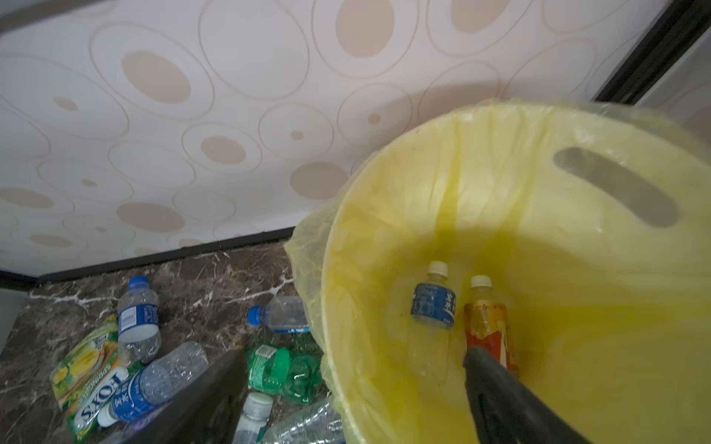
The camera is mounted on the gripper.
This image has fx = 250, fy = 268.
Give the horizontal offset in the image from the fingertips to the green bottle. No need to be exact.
Something like 10cm to the left.

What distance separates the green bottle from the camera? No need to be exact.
36cm or so.

